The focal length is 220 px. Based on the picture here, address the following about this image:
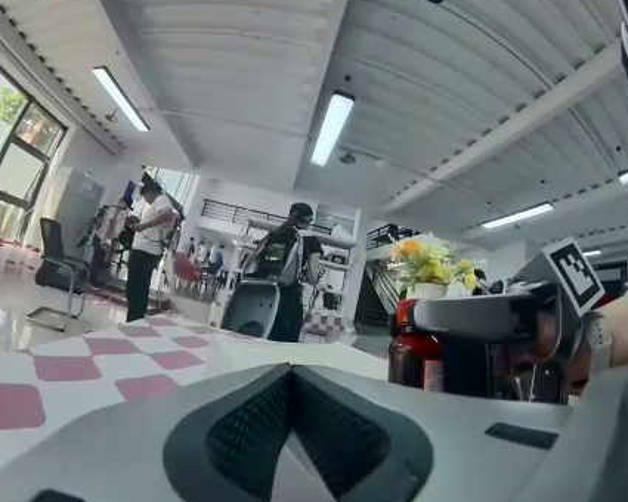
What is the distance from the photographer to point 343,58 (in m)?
1.637

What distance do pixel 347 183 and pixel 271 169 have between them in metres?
1.443

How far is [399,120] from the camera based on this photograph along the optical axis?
2.271 metres

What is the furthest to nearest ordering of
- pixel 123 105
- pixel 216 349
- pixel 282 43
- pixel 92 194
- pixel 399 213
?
1. pixel 399 213
2. pixel 92 194
3. pixel 123 105
4. pixel 282 43
5. pixel 216 349

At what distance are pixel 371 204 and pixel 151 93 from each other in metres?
4.111

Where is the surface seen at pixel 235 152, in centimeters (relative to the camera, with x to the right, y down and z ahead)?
(-134.5, -171.8, 354.4)

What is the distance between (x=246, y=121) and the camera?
2.698 metres

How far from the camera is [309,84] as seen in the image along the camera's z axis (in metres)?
1.991

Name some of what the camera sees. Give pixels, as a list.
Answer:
- bottle (413, 350)

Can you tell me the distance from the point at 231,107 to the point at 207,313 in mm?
3352

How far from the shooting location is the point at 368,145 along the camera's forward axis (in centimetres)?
285.1

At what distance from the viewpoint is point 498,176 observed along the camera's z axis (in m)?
2.650

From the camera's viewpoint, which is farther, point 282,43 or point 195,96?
point 195,96

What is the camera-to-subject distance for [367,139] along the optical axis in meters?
2.728

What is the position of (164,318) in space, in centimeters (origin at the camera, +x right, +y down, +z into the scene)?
(-42.4, 19.6, 54.7)

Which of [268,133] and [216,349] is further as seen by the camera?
[268,133]

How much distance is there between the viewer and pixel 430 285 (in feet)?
1.595

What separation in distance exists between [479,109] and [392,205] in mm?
2458
